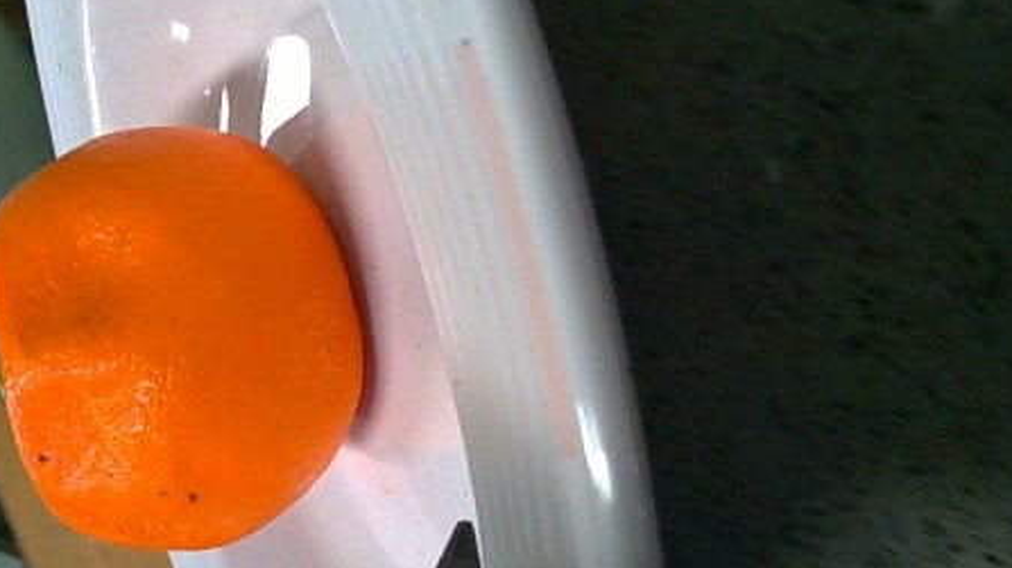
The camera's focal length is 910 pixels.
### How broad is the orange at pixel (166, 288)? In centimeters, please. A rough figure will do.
Approximately 5 cm.

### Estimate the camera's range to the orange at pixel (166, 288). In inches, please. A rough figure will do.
Approximately 5 in.

